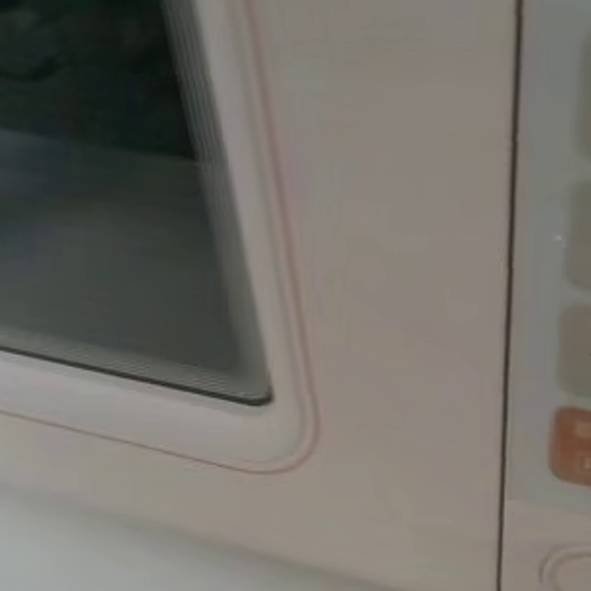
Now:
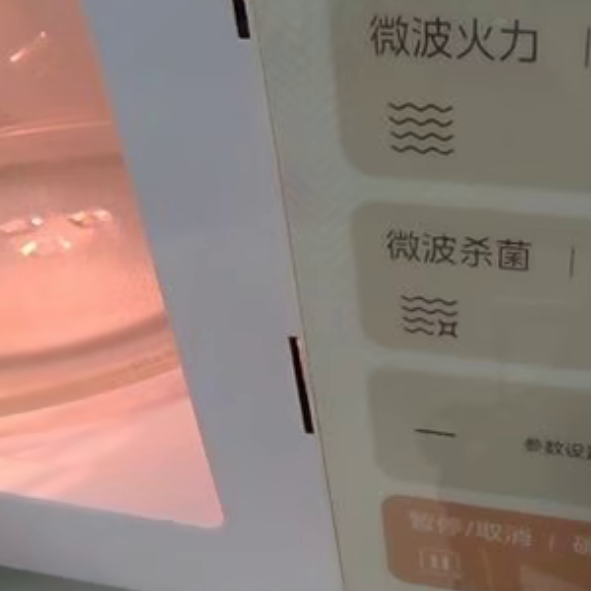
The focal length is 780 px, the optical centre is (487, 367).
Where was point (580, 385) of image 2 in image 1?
out of view
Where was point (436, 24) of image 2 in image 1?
out of view
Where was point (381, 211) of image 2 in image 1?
out of view
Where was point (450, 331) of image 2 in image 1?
out of view
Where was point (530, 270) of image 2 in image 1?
out of view
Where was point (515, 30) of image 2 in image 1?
out of view
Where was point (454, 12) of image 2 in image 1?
out of view
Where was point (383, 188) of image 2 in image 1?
out of view
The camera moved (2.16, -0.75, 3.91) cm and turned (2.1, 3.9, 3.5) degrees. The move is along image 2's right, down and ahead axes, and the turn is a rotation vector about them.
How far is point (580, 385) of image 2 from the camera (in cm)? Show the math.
Same point in image 1: out of view, so can't triangulate
Depth by eye ≈ 10.9 cm
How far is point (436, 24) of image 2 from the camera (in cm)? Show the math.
Same point in image 1: out of view, so can't triangulate
Depth by eye ≈ 8.5 cm
